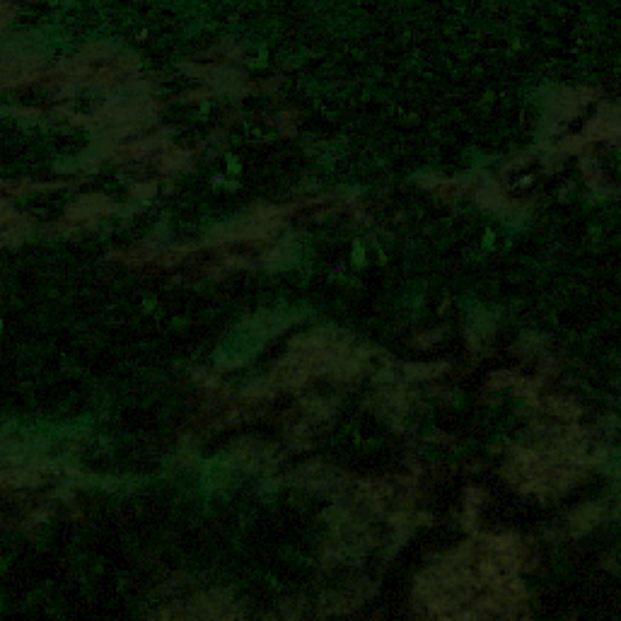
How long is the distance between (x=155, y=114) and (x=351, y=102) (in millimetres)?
3280

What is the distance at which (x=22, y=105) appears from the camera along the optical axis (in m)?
13.5

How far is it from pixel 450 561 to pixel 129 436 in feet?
10.2

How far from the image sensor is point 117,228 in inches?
415

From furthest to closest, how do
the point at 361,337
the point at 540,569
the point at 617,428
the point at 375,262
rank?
1. the point at 375,262
2. the point at 361,337
3. the point at 617,428
4. the point at 540,569

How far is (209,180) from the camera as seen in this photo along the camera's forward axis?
36.4 feet

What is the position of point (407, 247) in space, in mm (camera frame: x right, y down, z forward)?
(1208, -794, 9346)

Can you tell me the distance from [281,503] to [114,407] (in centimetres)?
216

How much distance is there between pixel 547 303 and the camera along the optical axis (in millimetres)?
8034

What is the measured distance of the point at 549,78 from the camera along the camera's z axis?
42.7ft

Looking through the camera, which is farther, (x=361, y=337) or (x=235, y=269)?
(x=235, y=269)

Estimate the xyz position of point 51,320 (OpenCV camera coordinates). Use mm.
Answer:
(-2863, 67, 9062)

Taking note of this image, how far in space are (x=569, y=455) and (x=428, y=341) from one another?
1.96m

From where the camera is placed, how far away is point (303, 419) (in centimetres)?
723

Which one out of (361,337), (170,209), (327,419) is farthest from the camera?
(170,209)

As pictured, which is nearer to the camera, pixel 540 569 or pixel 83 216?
pixel 540 569

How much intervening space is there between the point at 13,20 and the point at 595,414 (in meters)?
13.6

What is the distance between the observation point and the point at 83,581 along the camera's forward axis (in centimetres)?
599

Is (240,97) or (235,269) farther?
(240,97)

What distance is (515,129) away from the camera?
1173cm

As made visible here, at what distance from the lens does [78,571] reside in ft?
20.0

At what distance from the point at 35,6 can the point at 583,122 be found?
1085 centimetres

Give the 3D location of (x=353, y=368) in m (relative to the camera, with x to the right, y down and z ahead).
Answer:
(0.46, 0.55, 7.69)
